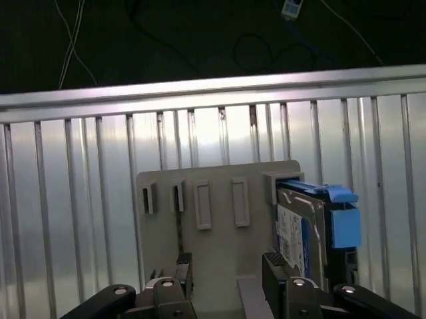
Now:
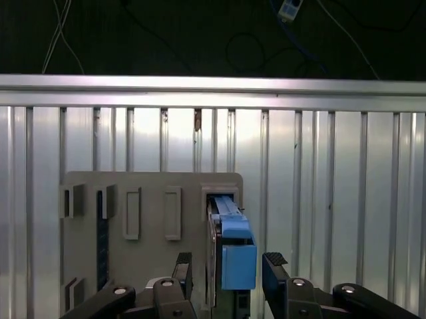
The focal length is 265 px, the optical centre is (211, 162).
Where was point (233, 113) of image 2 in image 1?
[283, 106]
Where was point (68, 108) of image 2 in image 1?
[134, 115]
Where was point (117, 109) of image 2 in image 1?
[178, 111]
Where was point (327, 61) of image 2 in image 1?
[332, 54]
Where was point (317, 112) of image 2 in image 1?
[361, 99]
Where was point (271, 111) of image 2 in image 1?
[318, 101]
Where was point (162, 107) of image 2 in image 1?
[219, 107]
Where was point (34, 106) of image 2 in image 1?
[102, 116]
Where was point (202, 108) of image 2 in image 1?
[256, 104]
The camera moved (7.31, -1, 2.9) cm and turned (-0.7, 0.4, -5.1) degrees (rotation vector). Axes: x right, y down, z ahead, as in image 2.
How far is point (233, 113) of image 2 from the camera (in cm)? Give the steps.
Match in image 1: (283, 106)
Lens distortion: small
Without the rotation = (283, 106) rotated by (0.7, -0.4, 5.1) degrees = (286, 109)
Parallax in x = 286 - 233 = 53 px
Pixels from centre = 286 - 211 = 75 px
Depth = (focal length · move right - pixels from centre · move ahead) / parallax = (265 · 7.31 - 75 · 2.9) / 53 = (1937.15 - 217.5) / 53 = 1719.65 / 53 = 32.4 cm
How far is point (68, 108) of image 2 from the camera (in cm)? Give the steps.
Match in image 1: (134, 115)
Lens distortion: small
Without the rotation = (134, 115) rotated by (0.7, -0.4, 5.1) degrees = (136, 105)
Parallax in x = 136 - 68 = 68 px
Pixels from centre = 136 - 211 = -75 px
Depth = (focal length · move right - pixels from centre · move ahead) / parallax = (265 · 7.31 - (-75) · 2.9) / 68 = (1937.15 - (-217.5)) / 68 = 2154.65 / 68 = 31.7 cm
